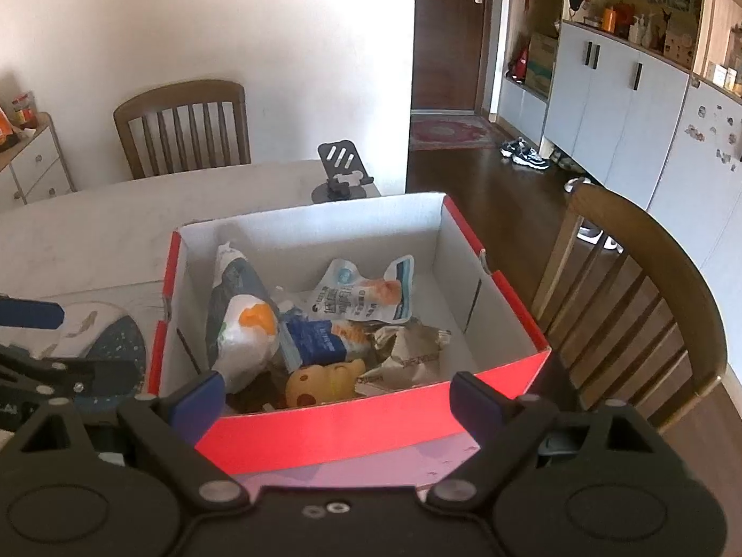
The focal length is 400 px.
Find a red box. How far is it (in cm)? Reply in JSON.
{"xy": [348, 432], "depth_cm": 25.9}
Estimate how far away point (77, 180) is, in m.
1.241
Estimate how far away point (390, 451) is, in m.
0.310
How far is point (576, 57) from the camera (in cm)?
167.0
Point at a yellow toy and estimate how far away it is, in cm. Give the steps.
Pixel: (321, 381)
Edges: (285, 389), (358, 379)
Span in pixels = √((358 - 285)² + (389 - 379)²) = 74 px
Actual span ≈ 5.7 cm
Depth = focal length · actual span / span in pixels = 400 · 5.7 / 74 = 30.8 cm
